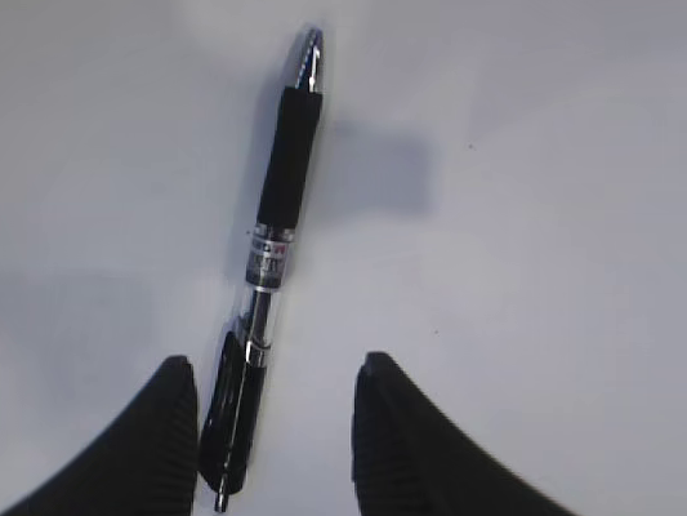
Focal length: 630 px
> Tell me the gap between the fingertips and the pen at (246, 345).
6.8 centimeters.
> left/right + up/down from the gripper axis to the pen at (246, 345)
Left: 0.6 centimeters, then down: 3.3 centimeters.
